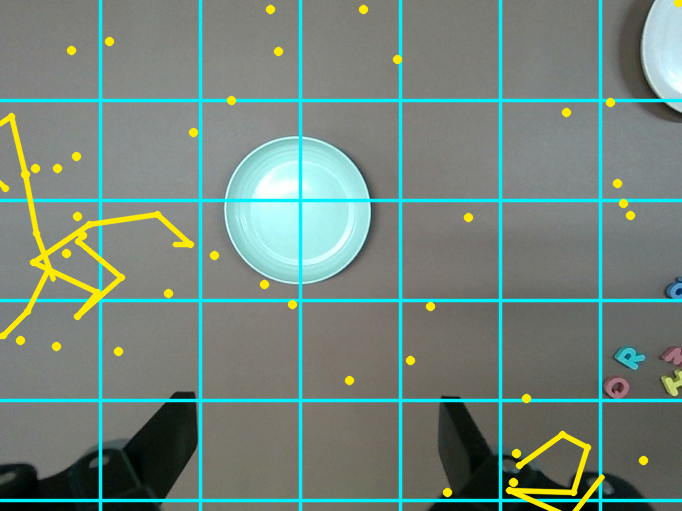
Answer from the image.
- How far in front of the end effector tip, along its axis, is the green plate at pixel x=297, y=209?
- Looks like 42.7 cm.
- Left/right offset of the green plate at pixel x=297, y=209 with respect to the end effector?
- 5.5 cm to the left to line up with the green plate at pixel x=297, y=209.
